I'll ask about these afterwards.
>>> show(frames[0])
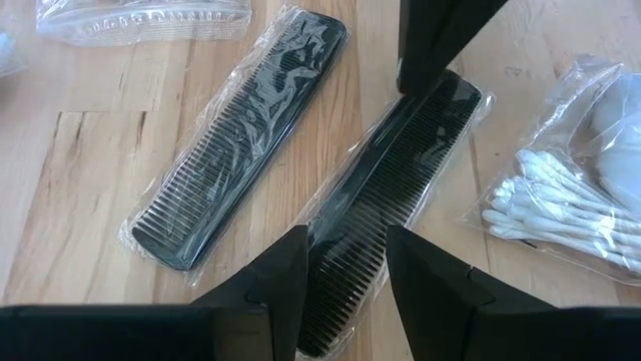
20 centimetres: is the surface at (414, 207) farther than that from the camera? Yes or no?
No
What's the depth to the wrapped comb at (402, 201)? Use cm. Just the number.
12.4
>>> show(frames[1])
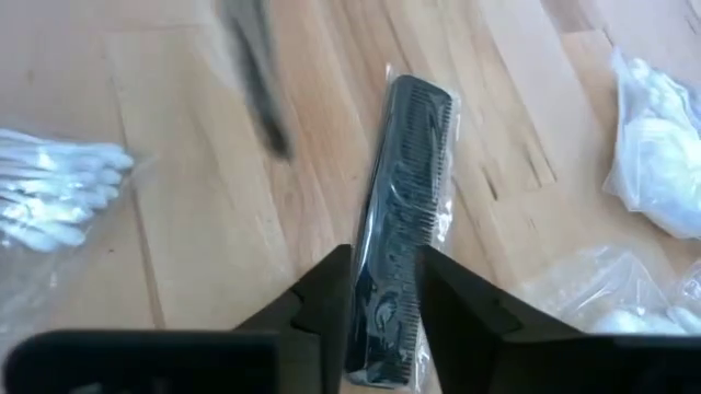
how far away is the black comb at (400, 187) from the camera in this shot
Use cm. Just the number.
14.5
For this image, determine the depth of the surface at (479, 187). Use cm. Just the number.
15.6
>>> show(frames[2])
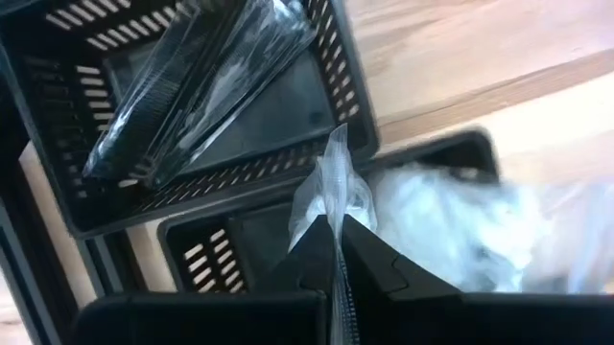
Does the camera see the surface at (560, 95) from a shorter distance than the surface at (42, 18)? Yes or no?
No
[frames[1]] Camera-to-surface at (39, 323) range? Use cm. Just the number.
10.3
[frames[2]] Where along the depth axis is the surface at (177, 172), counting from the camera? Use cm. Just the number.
19.2
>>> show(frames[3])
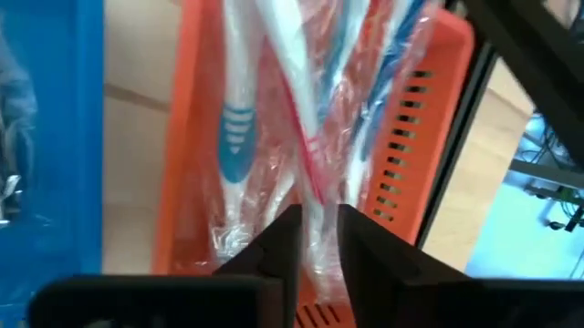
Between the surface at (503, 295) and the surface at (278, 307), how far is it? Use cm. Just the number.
3.3
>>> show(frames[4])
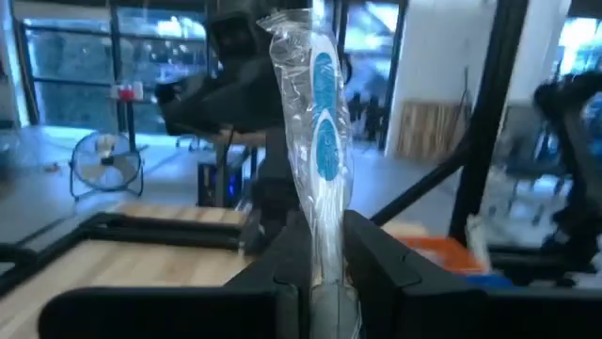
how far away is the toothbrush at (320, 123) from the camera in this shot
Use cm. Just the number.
12.9
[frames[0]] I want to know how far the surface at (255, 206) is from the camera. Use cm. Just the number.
12.4
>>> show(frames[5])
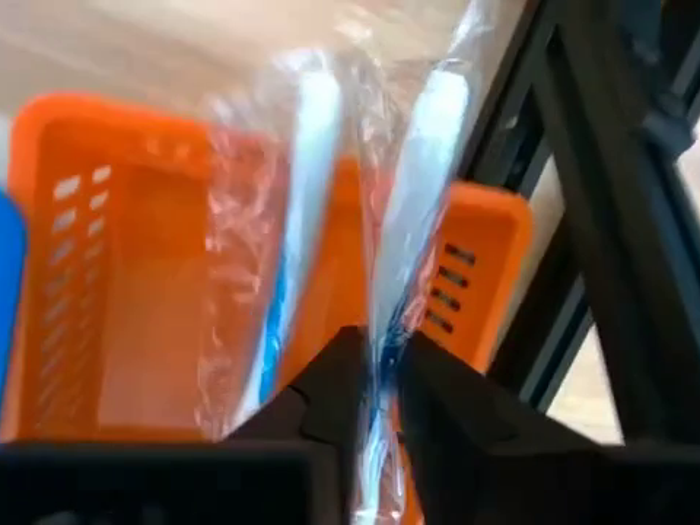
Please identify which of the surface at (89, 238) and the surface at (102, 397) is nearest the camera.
surface at (89, 238)
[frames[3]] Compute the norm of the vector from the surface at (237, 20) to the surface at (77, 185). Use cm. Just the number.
8.9
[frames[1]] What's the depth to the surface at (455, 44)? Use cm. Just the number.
17.6
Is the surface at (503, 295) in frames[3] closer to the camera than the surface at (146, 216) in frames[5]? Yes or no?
Yes
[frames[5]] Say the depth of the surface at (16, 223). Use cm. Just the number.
8.0
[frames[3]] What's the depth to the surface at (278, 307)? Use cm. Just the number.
5.1
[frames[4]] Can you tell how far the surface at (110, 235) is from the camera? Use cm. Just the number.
58.5
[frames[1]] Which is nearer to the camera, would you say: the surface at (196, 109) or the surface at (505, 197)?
surface at (196, 109)
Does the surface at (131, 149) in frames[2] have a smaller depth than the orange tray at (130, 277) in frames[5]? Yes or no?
No
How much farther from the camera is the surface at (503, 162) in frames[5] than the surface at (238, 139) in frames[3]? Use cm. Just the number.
4.5
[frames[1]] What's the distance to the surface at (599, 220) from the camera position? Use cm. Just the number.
16.9
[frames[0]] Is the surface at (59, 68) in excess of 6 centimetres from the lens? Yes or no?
Yes
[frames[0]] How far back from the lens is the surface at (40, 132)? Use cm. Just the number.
13.6
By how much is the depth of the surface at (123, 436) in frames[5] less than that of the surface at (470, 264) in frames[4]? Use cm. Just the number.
34.8
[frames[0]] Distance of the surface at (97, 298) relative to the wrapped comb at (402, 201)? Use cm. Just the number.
11.6
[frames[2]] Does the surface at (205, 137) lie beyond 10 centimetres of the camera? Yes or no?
Yes
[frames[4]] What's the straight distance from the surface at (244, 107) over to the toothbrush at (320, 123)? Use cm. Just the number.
12.5
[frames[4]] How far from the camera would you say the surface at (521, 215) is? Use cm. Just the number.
300.2
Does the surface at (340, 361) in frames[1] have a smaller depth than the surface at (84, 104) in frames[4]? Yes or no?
Yes
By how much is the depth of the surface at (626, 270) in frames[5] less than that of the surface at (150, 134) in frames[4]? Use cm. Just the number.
398.3
